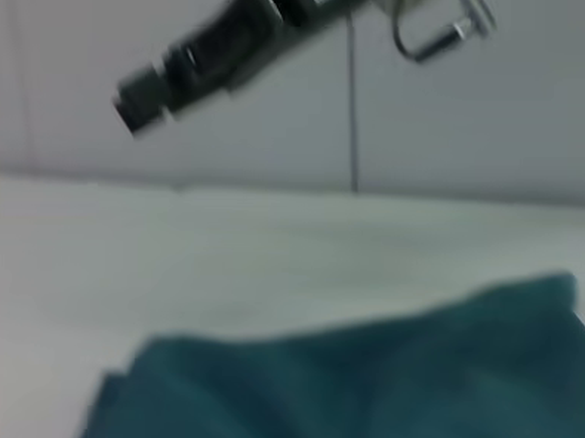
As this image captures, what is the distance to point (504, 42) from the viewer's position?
32.29 inches

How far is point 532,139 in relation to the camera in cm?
83.6

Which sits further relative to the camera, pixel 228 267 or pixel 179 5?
pixel 179 5

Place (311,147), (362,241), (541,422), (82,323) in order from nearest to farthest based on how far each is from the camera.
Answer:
1. (541,422)
2. (82,323)
3. (362,241)
4. (311,147)

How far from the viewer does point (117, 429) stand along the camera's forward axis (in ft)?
1.24

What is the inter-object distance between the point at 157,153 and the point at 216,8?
17.3 centimetres

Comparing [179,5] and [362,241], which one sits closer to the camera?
[362,241]

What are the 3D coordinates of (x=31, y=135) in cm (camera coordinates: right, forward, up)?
(-29.8, 103.0, 9.6)

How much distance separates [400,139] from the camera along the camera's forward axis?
2.884ft

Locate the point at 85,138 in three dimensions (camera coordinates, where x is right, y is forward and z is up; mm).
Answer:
(-232, 1007, 90)

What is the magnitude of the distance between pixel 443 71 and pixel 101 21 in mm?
365

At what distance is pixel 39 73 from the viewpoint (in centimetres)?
100.2

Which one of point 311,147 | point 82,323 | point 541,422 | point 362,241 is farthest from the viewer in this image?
point 311,147

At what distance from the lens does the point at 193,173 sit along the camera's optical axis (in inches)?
38.20

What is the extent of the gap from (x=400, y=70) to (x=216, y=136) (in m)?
0.21

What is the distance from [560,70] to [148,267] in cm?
40.1

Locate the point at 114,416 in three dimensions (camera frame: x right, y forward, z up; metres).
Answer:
(-0.076, 0.385, -0.085)

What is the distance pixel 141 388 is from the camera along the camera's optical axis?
395 millimetres

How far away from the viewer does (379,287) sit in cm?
64.1

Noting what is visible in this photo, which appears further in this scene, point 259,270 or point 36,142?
point 36,142

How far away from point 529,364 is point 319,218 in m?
0.41

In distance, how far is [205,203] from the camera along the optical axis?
0.88 meters

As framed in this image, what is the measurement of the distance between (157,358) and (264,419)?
2.24 inches
